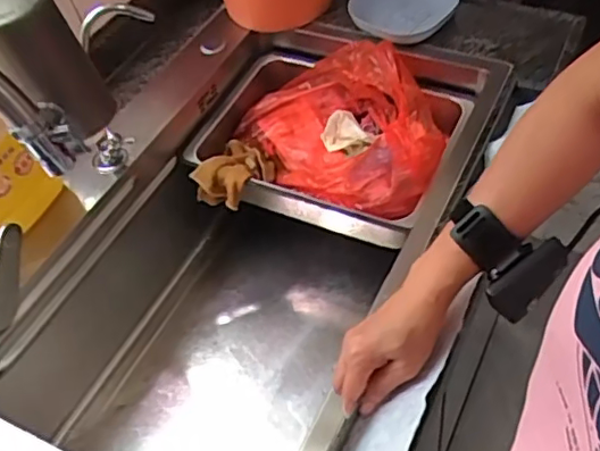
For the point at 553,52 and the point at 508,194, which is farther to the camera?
the point at 553,52

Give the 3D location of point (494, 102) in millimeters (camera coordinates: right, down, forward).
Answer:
(248, -157, 802)

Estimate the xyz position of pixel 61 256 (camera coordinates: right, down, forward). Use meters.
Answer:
(-0.273, 0.035, 0.763)

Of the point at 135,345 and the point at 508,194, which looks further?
the point at 135,345

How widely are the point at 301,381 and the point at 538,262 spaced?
408mm

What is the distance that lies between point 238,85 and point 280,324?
0.350m

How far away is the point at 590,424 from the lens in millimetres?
274

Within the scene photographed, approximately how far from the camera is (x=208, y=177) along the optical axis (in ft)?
2.721

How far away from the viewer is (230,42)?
0.928 metres

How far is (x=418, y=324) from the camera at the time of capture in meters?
0.502

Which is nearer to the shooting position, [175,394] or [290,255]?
[175,394]

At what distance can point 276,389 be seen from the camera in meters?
0.826

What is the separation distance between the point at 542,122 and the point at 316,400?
1.587ft

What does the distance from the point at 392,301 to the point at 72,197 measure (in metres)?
0.417

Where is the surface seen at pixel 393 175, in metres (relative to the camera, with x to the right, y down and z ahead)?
(0.113, -0.060, 0.768)

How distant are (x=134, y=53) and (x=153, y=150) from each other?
15.6cm

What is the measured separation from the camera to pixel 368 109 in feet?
2.973

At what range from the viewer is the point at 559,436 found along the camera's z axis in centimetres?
30.4

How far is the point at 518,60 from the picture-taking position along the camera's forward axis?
2.785 ft

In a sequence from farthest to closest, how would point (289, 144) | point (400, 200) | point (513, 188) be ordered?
point (289, 144) → point (400, 200) → point (513, 188)

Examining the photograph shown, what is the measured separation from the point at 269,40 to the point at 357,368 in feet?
1.896

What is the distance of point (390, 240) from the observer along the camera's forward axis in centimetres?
78.6

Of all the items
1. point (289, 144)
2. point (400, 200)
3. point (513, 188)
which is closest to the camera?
point (513, 188)
